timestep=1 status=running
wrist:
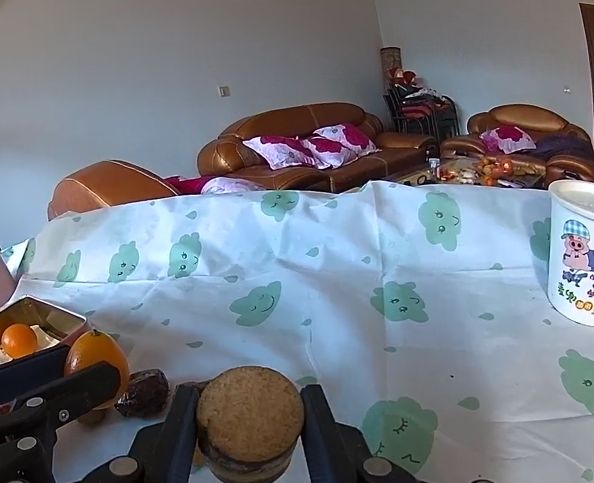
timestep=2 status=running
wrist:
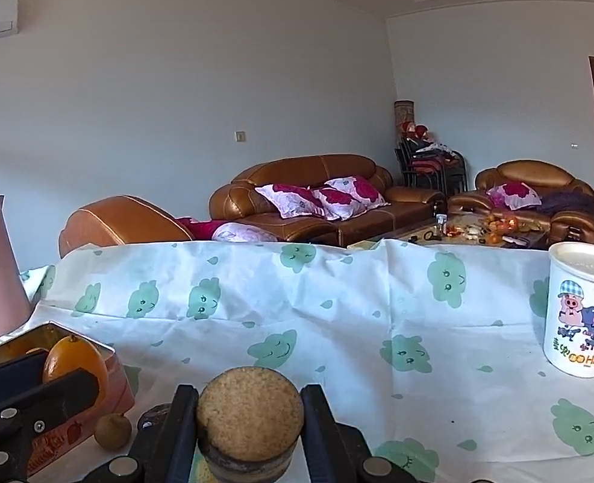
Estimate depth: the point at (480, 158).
approximately 3.95 meters

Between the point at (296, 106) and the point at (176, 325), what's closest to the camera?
the point at (176, 325)

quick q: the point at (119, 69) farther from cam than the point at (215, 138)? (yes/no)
no

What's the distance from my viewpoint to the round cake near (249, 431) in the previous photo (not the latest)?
approximately 0.10 meters

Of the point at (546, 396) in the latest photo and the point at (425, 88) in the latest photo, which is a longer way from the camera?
the point at (425, 88) in the latest photo

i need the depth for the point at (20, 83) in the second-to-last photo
approximately 1.78 meters

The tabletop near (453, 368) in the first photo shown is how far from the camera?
approximately 0.22 meters

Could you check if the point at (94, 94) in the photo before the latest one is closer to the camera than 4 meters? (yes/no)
yes

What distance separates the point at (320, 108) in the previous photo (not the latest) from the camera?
approximately 3.37 meters

